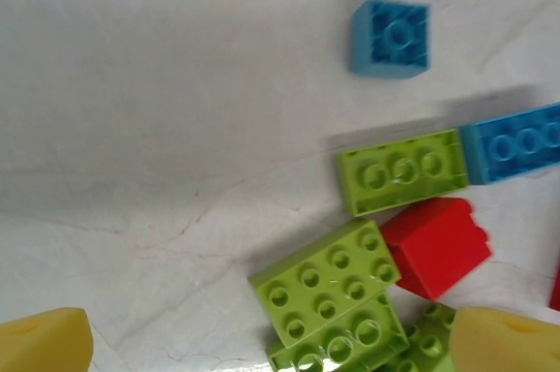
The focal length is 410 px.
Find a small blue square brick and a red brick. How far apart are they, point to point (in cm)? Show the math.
Small blue square brick: at (389, 36), depth ≈ 19.4 cm
Red brick: at (435, 245), depth ≈ 18.1 cm
Gap in the image plane ≈ 9.9 cm
Depth gap = 19.4 - 18.1 = 1.3 cm
Total distance = √(gap in the image plane² + depth gap²) = √(9.9² + 1.3²) = 10.0 cm
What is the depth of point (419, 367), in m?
0.184
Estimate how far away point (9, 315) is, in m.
0.172
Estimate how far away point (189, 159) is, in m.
0.190
